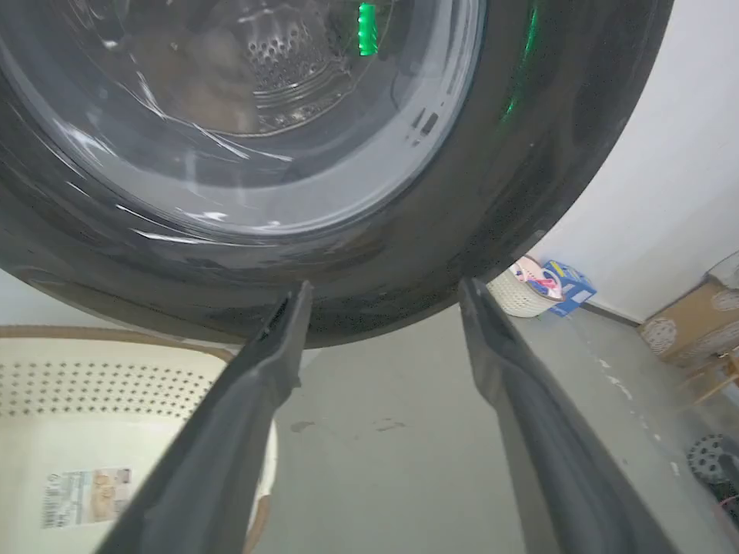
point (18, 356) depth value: 355 millimetres.
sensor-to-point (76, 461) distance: 436 millimetres.
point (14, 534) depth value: 369 millimetres.
